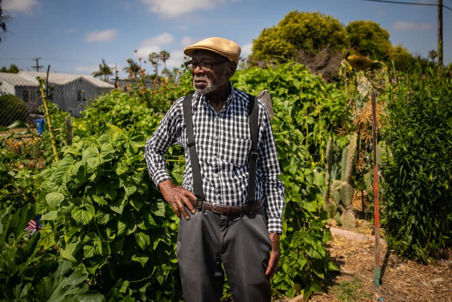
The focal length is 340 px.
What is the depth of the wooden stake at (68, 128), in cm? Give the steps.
Edges: (67, 116), (69, 145)
Actual size: about 33.2 cm
Size in the image = sqrt((69 - 67)^2 + (145 - 116)^2) = 29 px
Depth = focal length * actual size / size in the image = 340 * 33.2 / 29 = 389.2 cm
